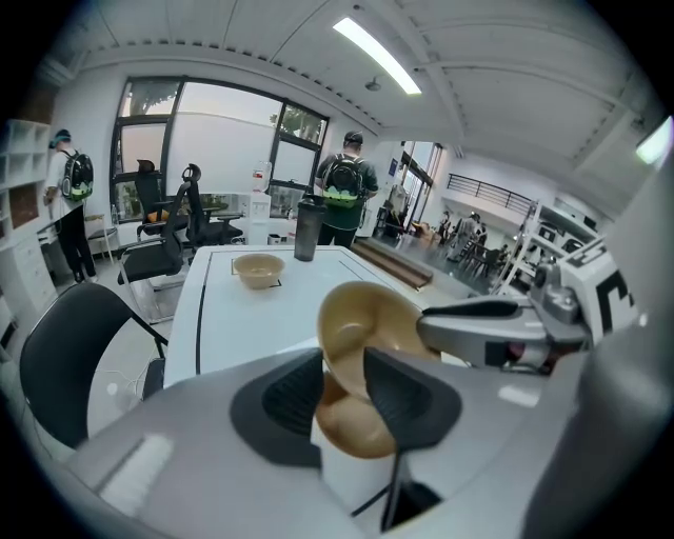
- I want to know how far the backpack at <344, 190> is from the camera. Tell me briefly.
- Seen from the camera, the backpack at <344, 190> lies at a depth of 128 cm.
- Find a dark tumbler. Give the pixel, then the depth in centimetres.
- <306, 227>, 47 cm
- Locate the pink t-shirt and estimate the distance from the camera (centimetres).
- This photo doesn't show any pink t-shirt.
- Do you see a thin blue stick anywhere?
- no
